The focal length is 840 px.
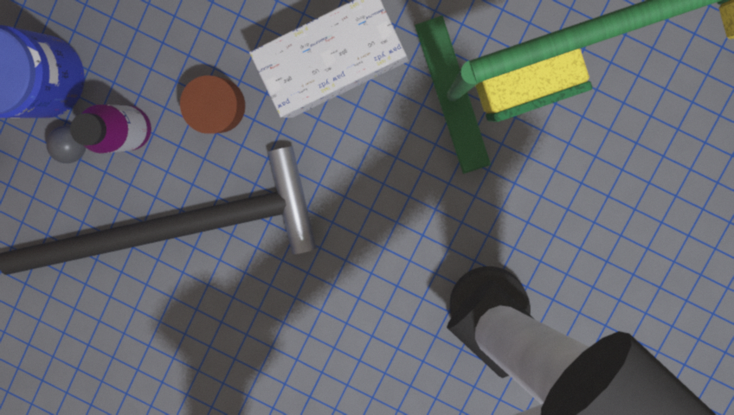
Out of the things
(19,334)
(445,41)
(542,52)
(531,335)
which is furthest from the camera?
(19,334)

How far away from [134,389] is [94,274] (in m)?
0.135

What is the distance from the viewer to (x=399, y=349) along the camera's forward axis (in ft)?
2.961

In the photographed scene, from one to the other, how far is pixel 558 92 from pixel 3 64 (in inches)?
20.64

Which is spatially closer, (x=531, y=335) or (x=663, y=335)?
(x=531, y=335)

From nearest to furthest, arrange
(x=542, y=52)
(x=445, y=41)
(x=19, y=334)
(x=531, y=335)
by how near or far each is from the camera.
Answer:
(x=542, y=52), (x=531, y=335), (x=445, y=41), (x=19, y=334)

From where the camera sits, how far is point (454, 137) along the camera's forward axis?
86.3 cm

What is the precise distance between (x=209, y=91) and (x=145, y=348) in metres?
0.295

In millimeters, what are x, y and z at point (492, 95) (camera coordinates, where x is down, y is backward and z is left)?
(-70, -529, -79)

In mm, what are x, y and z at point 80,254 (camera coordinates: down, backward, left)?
(50, -895, 305)

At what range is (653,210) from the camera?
86.7 centimetres

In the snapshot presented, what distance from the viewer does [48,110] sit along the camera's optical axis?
85.1 centimetres

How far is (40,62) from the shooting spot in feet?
2.606

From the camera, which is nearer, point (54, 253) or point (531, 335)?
point (531, 335)

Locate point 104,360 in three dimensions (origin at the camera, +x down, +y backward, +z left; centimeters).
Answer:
(16.9, -92.9, 29.0)

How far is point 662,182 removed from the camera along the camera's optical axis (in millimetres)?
863

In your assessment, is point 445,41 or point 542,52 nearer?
point 542,52

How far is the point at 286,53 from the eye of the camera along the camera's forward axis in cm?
80.6

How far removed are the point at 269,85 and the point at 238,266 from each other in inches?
8.29

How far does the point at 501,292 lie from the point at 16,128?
546 millimetres

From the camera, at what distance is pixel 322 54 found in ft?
2.634

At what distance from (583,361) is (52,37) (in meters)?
0.666

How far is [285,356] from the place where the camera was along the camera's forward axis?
2.996 feet
